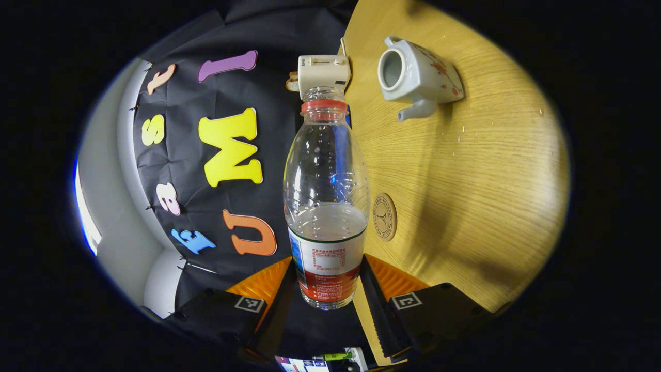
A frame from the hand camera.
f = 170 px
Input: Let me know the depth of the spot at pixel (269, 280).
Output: about 9.8 centimetres
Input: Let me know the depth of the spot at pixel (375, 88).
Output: about 27.1 centimetres
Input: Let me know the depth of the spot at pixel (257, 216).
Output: about 65.5 centimetres
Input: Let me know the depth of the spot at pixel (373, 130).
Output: about 32.6 centimetres
